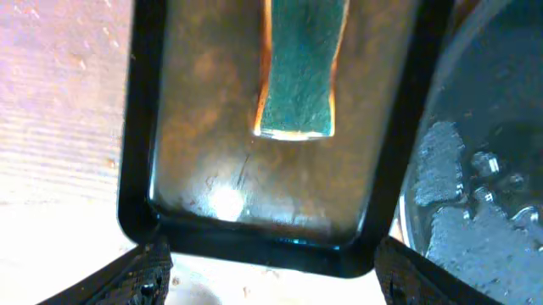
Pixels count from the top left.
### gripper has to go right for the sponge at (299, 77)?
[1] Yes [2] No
1

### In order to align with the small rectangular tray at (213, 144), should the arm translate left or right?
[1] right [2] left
2

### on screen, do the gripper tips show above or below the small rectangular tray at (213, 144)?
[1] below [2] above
1

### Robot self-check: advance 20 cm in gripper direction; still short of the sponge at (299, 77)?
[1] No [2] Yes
1

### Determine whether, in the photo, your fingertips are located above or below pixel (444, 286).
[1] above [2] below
1

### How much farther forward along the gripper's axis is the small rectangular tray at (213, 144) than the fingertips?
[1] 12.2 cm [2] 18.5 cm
1

